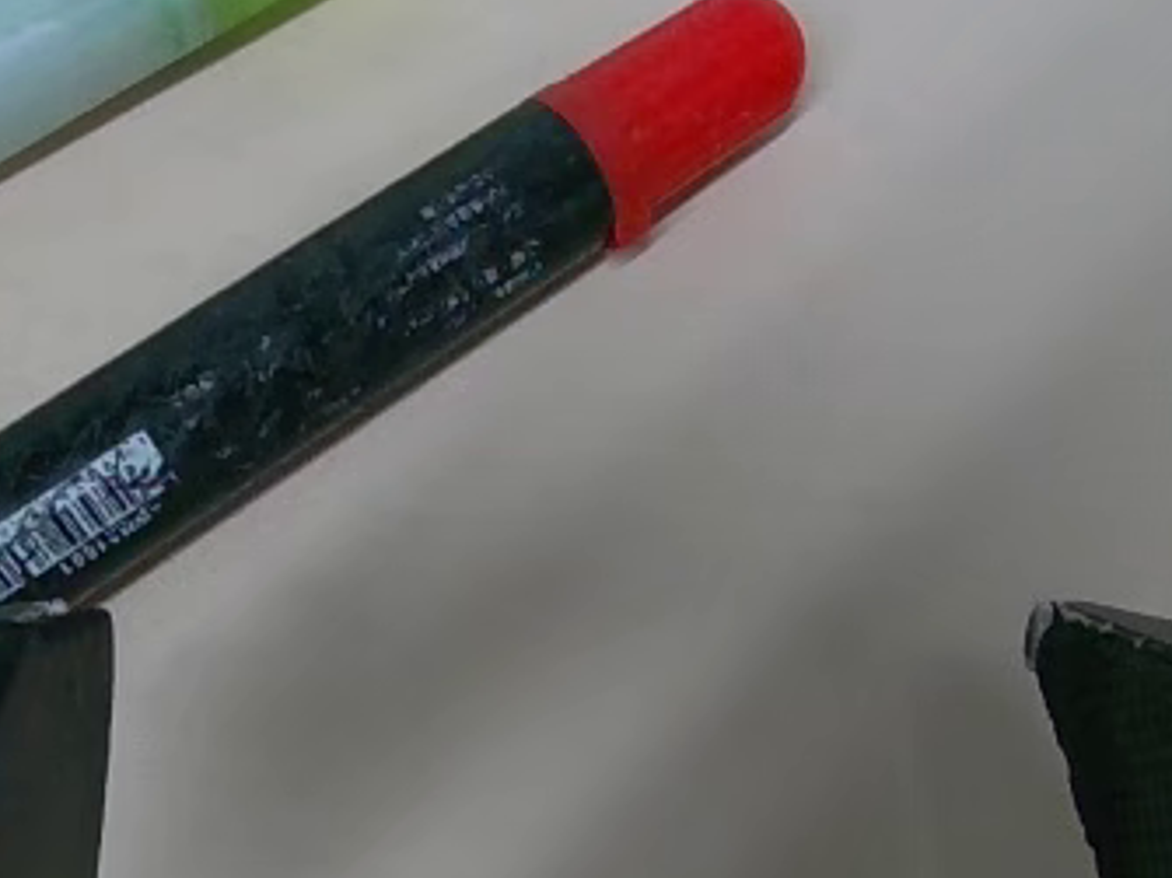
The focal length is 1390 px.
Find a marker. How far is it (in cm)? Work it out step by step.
Pixel: (306, 309)
Edge pixels: (252, 275), (351, 432)
Size in the image = sqrt((351 - 252)**2 + (432 - 275)**2) = 186 px
Physical size ~ 1.7 cm
Distance from the camera = focal length * physical size / size in the image = 1390 * 1.7 / 186 = 12.7 cm
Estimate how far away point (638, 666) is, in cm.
12.9
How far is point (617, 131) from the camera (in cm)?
13.4
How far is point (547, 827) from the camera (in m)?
0.122
